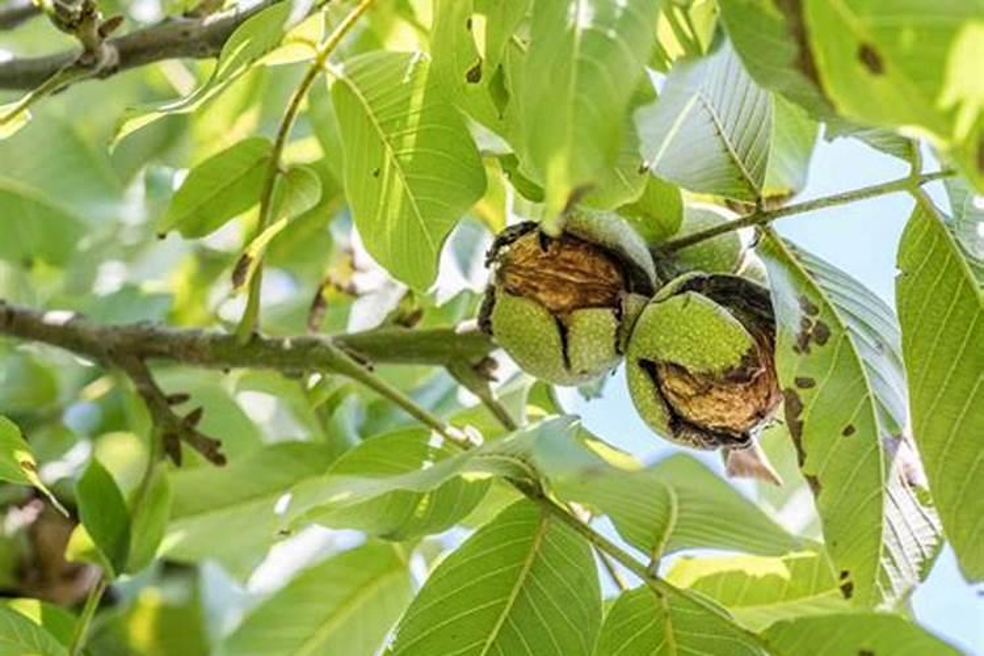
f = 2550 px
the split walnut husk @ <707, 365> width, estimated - 4.0cm
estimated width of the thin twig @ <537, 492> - 0.4cm
